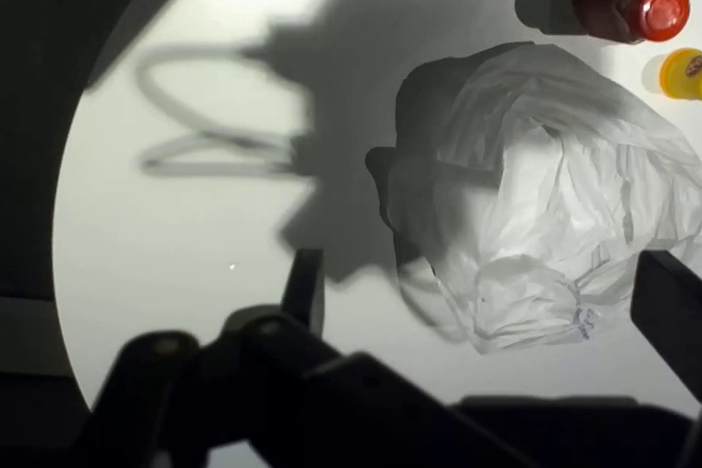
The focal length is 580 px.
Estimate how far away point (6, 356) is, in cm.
140.1
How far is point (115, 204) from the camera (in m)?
0.566
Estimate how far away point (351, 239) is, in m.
0.607
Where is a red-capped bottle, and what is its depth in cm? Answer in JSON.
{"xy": [638, 15], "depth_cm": 46.2}
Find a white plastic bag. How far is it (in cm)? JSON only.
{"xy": [546, 179], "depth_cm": 57.5}
